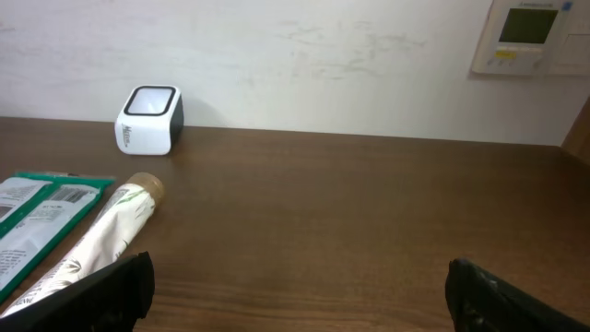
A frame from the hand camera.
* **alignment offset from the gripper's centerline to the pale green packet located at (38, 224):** left: 28.3 centimetres, down: 12.5 centimetres
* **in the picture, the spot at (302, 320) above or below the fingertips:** below
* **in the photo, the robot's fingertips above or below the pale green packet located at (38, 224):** below
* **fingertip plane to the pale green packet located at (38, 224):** 19.7 centimetres
